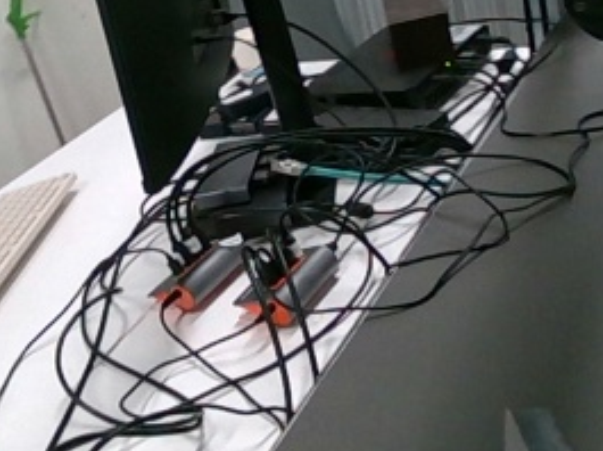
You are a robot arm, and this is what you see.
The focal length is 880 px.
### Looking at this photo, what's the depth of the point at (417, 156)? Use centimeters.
100.6 centimeters

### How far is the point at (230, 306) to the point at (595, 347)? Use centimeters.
34.8 centimeters

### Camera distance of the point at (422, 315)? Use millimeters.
780 millimeters

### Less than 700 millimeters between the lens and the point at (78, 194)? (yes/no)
no

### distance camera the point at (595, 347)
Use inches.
27.2 inches

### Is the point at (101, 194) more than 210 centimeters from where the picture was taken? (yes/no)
no

